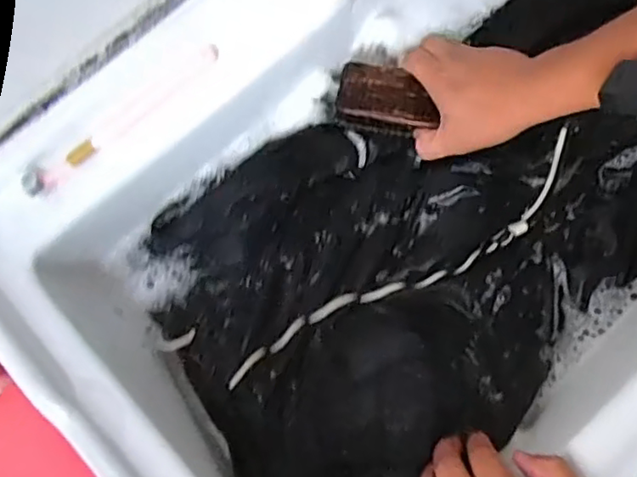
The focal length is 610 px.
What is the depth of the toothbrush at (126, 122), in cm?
48.4
